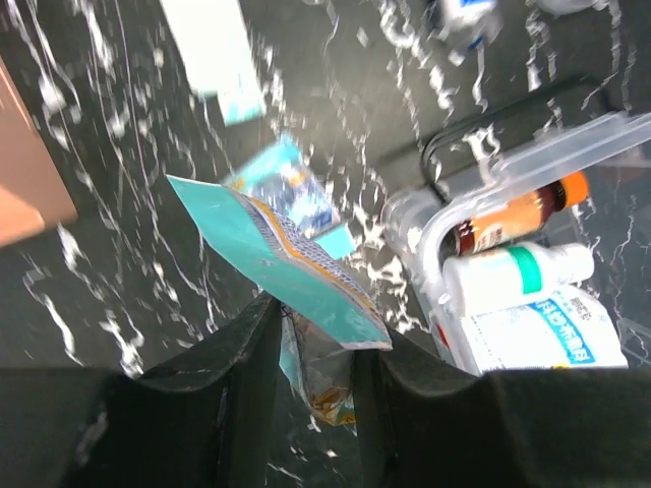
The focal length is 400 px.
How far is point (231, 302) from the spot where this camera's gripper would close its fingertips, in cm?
18.3

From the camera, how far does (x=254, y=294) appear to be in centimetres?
31.7

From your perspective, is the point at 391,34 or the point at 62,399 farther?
the point at 391,34

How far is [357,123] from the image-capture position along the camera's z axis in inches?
11.50

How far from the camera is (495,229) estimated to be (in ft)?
0.877

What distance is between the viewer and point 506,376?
0.110 ft

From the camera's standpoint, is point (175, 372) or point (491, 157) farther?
point (491, 157)

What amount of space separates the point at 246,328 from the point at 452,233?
206 mm

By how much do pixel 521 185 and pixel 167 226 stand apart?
0.239 meters

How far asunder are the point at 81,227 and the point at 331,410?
0.259 m

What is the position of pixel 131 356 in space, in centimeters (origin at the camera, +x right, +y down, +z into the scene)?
(-15.2, 8.9, 32.3)

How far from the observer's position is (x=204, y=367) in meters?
0.076

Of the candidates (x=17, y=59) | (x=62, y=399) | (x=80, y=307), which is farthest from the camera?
(x=80, y=307)

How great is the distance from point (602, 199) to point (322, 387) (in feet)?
1.006

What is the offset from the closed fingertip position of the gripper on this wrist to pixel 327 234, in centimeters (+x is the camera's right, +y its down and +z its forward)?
(0.8, -2.8, 14.4)

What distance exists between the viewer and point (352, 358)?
11.6 cm

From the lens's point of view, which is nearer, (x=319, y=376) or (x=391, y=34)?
(x=319, y=376)

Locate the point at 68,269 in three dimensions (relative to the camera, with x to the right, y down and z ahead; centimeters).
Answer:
(-19.2, 1.8, 30.5)

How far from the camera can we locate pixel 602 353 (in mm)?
293

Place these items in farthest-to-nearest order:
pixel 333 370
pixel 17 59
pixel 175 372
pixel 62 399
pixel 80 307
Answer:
pixel 80 307, pixel 17 59, pixel 333 370, pixel 175 372, pixel 62 399

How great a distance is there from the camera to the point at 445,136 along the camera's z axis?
0.976 feet

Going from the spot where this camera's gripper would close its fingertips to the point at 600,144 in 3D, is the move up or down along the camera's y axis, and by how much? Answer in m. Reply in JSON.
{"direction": "up", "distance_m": 0.066}

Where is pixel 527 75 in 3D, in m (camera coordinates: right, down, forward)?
(0.154, -0.126, 0.291)

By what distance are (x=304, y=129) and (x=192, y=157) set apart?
0.084m

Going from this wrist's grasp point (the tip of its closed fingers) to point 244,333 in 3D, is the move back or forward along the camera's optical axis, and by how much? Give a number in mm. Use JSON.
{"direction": "back", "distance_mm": 52}

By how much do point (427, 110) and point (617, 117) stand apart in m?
0.129

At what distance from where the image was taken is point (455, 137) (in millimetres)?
298
